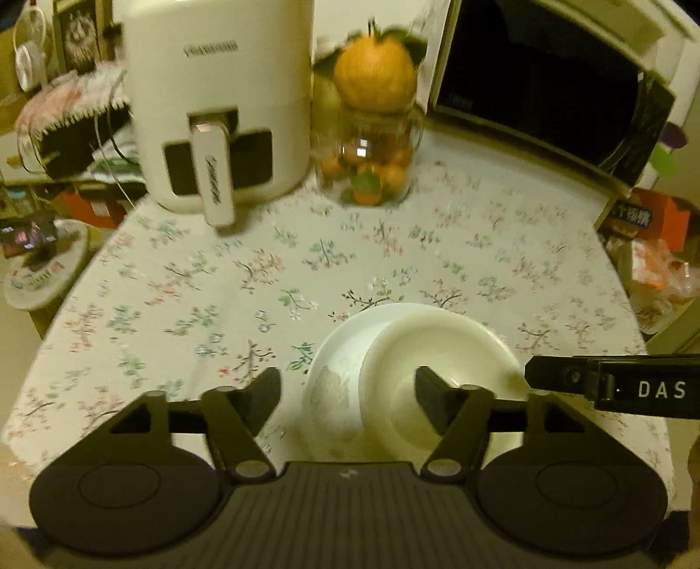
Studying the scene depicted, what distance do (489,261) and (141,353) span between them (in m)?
0.410

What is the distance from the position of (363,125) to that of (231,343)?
11.21 inches

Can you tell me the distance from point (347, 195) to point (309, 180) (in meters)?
0.075

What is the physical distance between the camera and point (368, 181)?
39.2cm

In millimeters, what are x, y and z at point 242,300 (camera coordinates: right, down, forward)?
(-102, 4, 306)

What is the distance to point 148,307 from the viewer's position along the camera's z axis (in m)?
0.286

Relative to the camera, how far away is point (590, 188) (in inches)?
19.89

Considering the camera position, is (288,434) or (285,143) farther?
(285,143)

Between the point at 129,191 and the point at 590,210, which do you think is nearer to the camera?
the point at 590,210

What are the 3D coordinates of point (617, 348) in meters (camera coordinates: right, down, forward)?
(0.373, 0.071, 0.330)

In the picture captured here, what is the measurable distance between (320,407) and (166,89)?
1.103 feet

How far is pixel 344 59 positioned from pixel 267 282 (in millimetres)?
263

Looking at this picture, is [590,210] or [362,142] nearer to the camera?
[362,142]

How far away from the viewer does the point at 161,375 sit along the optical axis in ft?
0.808

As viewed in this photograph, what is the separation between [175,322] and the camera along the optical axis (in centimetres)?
28.0

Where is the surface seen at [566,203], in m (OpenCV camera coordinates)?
(0.457, -0.193, 0.545)

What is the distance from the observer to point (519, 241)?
0.432 metres

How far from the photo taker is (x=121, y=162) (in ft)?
1.911

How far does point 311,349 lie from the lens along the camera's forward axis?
11.17 inches

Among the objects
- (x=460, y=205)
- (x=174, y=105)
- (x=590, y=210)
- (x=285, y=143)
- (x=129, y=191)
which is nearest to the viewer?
(x=174, y=105)

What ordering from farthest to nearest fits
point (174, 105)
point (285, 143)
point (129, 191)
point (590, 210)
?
point (129, 191) → point (590, 210) → point (285, 143) → point (174, 105)

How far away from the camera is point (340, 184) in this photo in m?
0.409

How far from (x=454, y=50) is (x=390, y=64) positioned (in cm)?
16.6
